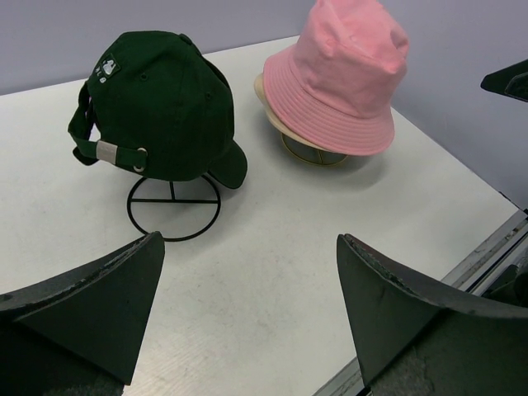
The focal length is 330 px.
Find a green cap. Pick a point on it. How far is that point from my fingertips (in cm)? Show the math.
Where the fingertips would meet: pixel (251, 239), depth ≈ 14.9 cm
Green cap: pixel (157, 99), depth ≈ 30.7 cm
Forward = object depth - fingertip depth = 30.7 - 14.9 = 15.8 cm
Right of the fingertips ≈ -9.5 cm
Down from the fingertips ≈ -11.4 cm
Total distance = √(forward² + right² + down²) = √(15.8² + (-9.5)² + (-11.4)²) = 21.7 cm
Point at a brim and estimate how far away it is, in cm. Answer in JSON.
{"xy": [340, 132], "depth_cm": 49.7}
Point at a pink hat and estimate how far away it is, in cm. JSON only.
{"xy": [331, 84], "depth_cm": 46.6}
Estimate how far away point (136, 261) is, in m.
0.118
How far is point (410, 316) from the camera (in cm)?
7.7
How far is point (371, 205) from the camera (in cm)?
58.0
